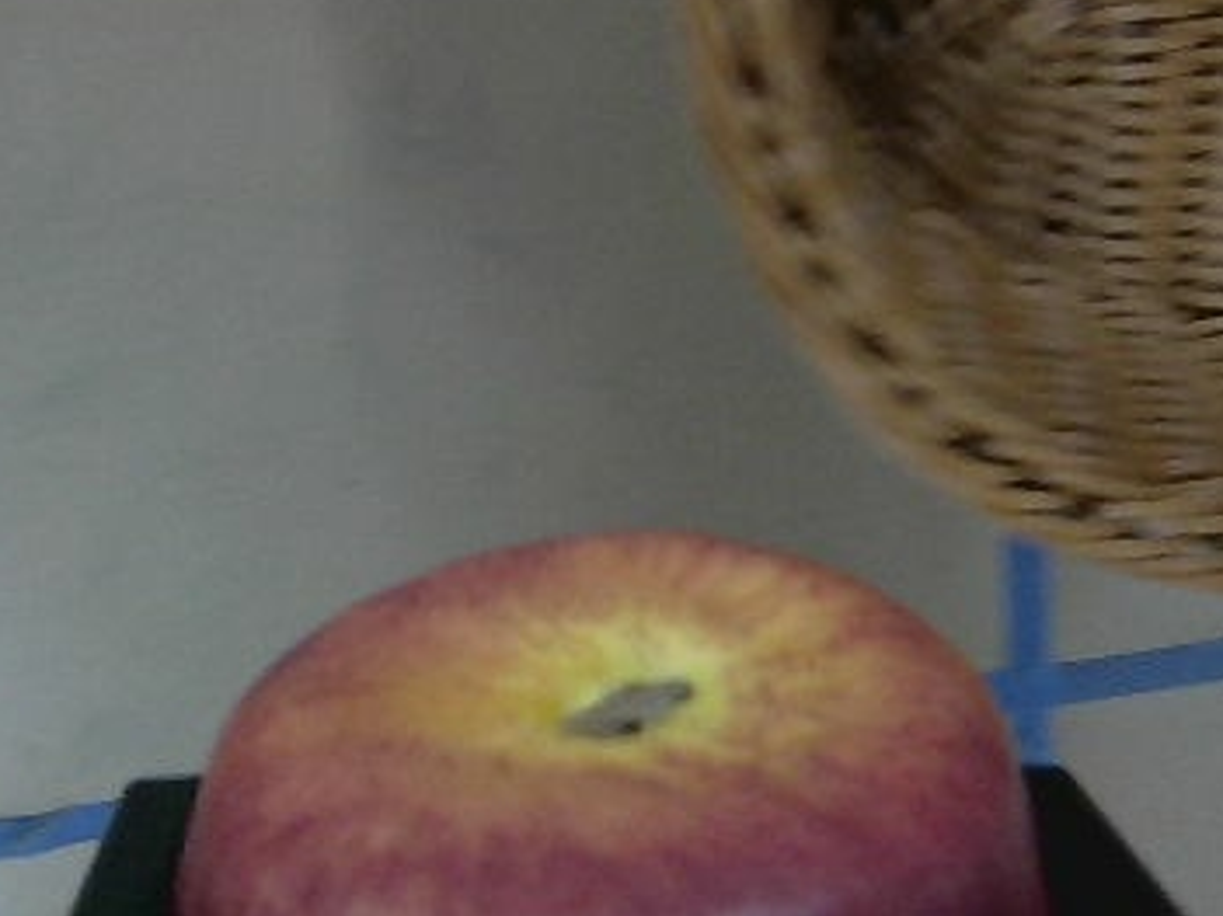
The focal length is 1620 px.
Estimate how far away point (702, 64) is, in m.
0.26
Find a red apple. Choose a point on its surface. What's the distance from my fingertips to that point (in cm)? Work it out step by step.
Where the fingertips would meet: at (589, 837), depth ≈ 16.0 cm
Red apple: at (608, 809), depth ≈ 12.4 cm
Ahead = object depth - fingertip depth = 12.4 - 16.0 = -3.6 cm
Right of the fingertips ≈ -0.1 cm
Down from the fingertips ≈ -1.5 cm
Total distance = √(ahead² + right² + down²) = √((-3.6)² + (-0.1)² + (-1.5)²) = 3.9 cm
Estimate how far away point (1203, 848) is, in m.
0.37
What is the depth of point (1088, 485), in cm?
26.3
